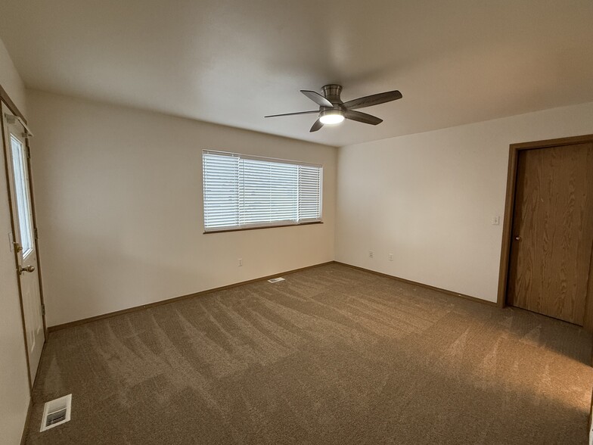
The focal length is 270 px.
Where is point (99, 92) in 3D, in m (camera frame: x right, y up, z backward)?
(-2.01, 1.33, -2.71)

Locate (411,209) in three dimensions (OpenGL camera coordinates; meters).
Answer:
(1.95, 0.22, -4.49)

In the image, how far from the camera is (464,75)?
7.45 ft

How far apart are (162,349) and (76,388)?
659mm

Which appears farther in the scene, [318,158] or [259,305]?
[318,158]

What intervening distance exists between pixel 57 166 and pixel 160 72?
1.63 meters

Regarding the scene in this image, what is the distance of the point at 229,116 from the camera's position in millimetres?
3484

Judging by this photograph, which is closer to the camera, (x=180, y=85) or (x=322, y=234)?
(x=180, y=85)

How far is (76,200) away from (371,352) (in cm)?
351

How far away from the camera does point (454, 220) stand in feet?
13.1

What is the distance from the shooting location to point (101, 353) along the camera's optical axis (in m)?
2.50

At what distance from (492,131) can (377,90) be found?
206 centimetres

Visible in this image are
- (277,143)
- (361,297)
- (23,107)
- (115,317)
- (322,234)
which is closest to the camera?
(23,107)

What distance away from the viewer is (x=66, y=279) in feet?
9.61

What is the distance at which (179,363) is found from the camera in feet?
7.78

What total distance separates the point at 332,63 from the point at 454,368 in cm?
278

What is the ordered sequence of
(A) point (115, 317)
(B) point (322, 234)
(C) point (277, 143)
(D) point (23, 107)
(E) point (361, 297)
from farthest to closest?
(B) point (322, 234) > (C) point (277, 143) > (E) point (361, 297) > (A) point (115, 317) > (D) point (23, 107)

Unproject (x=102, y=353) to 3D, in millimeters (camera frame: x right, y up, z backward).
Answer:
(-1840, -1238, -2516)

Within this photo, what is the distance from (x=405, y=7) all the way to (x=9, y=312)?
2991mm

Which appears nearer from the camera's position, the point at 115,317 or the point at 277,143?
the point at 115,317

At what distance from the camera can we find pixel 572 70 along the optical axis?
2.15 m

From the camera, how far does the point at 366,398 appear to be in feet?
6.49

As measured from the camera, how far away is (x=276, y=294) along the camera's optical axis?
13.1ft
